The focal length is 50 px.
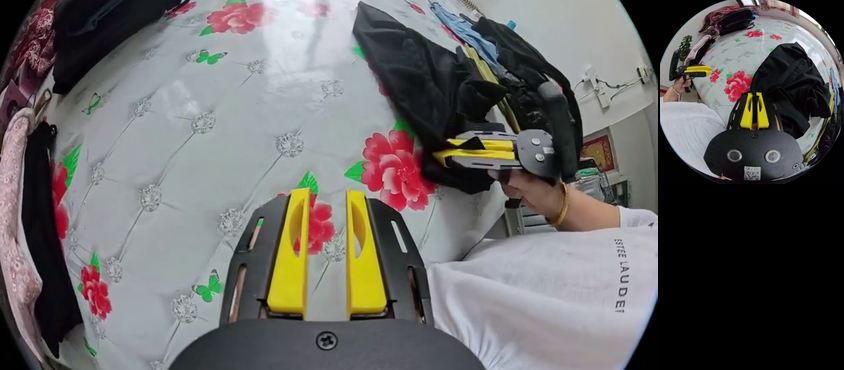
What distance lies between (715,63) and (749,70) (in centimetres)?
25.4

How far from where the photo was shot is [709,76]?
0.261 m

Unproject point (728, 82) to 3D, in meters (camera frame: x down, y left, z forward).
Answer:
(-0.051, 0.106, 0.227)

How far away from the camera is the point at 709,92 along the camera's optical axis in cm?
24.4

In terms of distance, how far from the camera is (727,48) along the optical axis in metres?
0.272

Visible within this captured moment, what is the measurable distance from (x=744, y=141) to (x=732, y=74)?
24.6 cm

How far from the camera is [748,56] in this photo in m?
0.230

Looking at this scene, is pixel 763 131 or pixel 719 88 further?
pixel 719 88

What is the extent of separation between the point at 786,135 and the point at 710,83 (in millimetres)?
367

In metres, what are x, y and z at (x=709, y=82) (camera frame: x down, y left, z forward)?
(-0.066, 0.248, 0.253)

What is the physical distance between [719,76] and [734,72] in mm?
94

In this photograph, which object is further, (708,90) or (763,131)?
(708,90)

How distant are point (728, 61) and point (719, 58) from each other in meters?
0.110

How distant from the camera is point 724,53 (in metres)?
0.269

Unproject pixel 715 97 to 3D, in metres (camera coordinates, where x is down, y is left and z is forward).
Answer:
(0.020, 0.184, 0.231)

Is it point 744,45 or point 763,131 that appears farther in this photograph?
point 744,45

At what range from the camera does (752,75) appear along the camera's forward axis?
0.695 feet

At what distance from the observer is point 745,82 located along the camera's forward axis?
0.701 ft

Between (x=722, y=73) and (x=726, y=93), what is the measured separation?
0.384 ft

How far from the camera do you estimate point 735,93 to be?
21.5 cm

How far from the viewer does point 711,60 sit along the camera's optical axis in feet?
0.937
